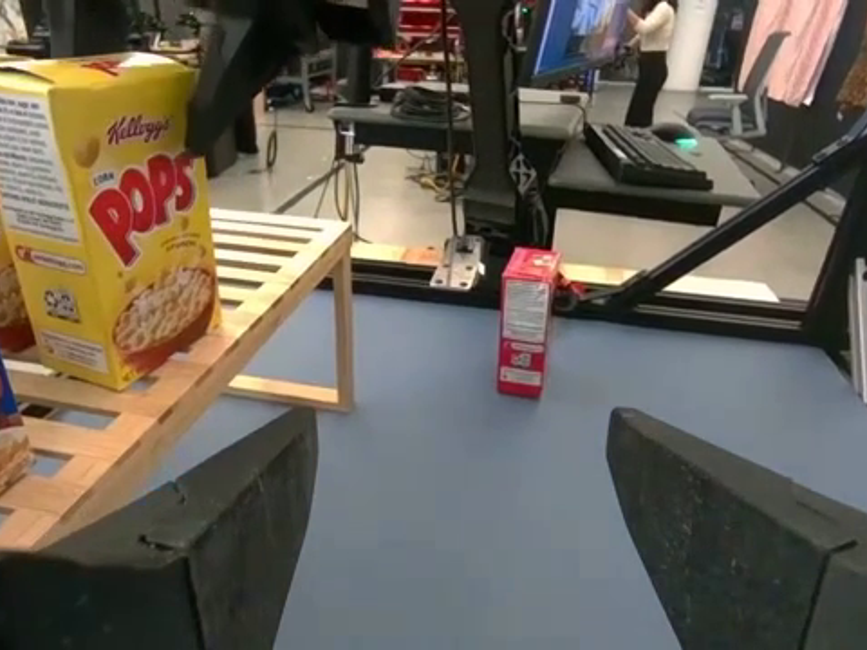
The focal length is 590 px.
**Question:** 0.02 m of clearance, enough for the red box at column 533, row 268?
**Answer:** No.

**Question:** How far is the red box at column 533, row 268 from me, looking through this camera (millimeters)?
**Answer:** The red box at column 533, row 268 sits about 501 mm away.

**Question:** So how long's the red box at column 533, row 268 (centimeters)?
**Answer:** 13.1 cm end to end.

